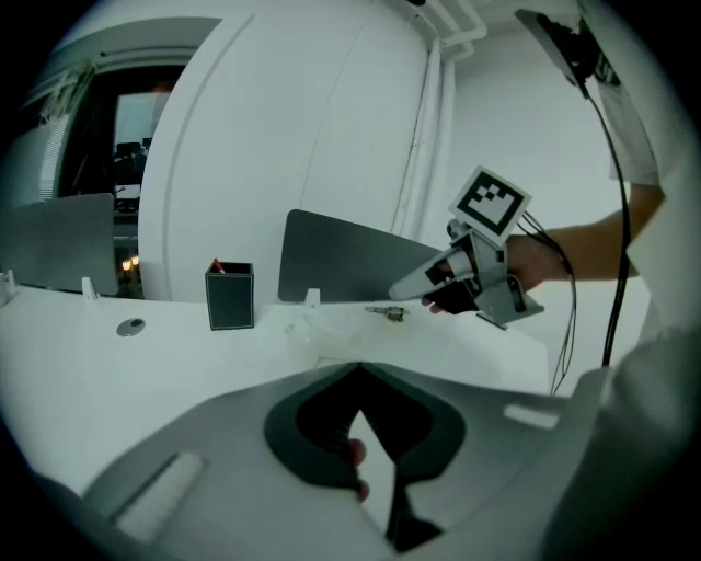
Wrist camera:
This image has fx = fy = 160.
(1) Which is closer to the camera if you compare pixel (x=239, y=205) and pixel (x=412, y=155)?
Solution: Pixel (x=239, y=205).
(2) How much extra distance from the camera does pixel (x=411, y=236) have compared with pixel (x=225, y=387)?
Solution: ~75.9 cm.
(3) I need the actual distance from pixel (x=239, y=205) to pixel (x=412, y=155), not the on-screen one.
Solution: ~85.1 cm.
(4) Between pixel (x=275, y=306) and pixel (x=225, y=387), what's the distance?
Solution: ~25.0 cm.
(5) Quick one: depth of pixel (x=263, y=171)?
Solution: ~46.2 cm.
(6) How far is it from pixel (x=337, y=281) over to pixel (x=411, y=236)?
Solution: ~66.0 cm.
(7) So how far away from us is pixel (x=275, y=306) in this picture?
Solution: ~40.6 cm.
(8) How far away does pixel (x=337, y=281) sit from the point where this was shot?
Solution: ~46.5 cm.
